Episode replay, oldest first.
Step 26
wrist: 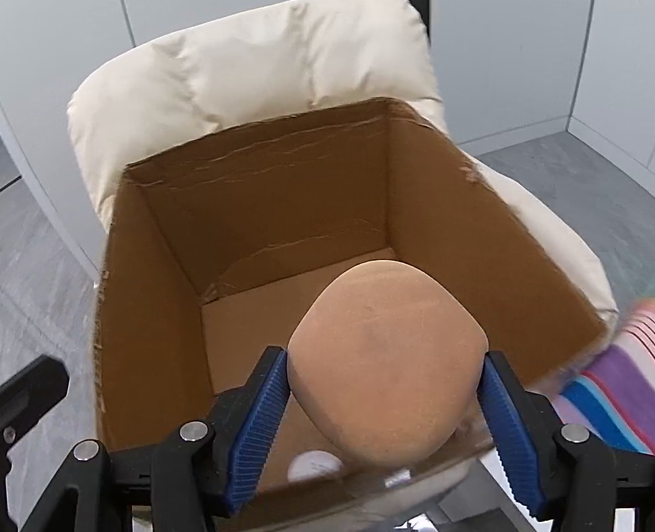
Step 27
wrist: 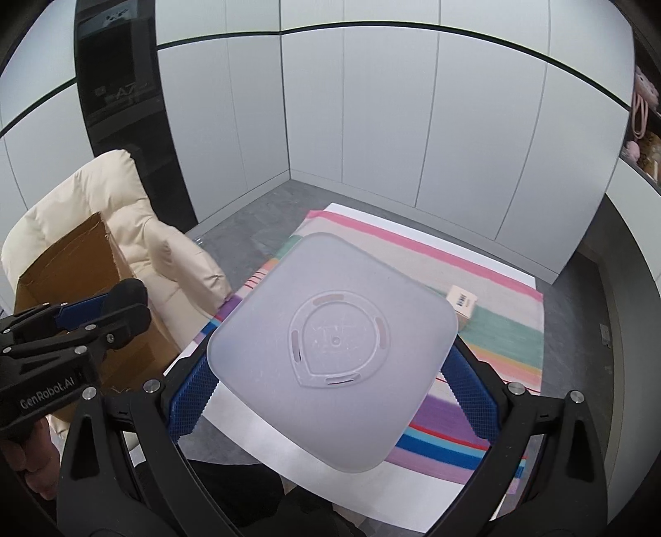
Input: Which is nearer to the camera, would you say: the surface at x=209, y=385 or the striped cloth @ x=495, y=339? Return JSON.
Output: {"estimate": "surface at x=209, y=385"}
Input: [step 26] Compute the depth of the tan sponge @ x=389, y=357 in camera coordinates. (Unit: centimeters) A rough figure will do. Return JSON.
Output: {"estimate_cm": 11}
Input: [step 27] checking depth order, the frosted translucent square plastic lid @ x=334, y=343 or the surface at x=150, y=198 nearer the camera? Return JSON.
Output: {"estimate": "frosted translucent square plastic lid @ x=334, y=343"}
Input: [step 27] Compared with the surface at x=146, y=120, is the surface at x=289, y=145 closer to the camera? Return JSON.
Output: {"estimate": false}
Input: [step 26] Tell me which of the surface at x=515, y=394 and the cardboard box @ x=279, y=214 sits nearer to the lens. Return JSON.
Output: {"estimate": "surface at x=515, y=394"}
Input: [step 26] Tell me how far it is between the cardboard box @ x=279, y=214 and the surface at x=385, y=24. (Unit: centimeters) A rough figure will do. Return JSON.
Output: {"estimate_cm": 30}
